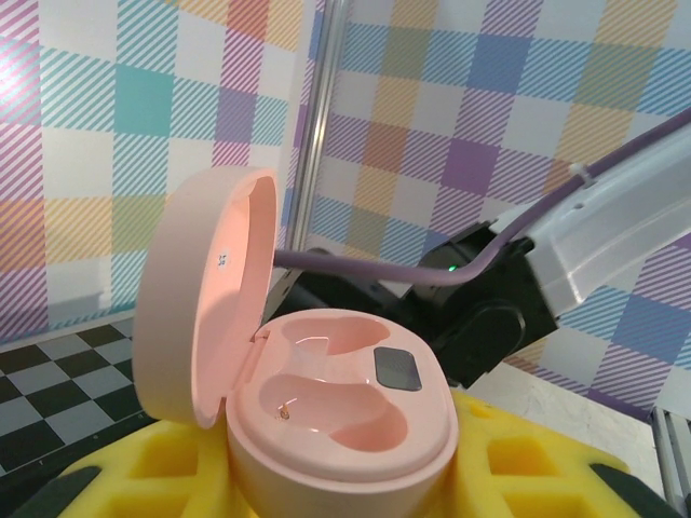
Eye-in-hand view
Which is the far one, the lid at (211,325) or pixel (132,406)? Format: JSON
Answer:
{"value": "pixel (132,406)"}
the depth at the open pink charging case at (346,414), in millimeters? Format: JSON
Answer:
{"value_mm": 70}
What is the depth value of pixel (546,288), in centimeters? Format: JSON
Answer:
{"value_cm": 23.6}
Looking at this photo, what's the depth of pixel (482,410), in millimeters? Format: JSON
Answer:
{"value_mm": 76}
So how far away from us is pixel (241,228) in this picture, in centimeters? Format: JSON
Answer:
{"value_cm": 9.2}
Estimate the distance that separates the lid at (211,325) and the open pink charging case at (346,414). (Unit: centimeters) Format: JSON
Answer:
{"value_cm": 3.1}
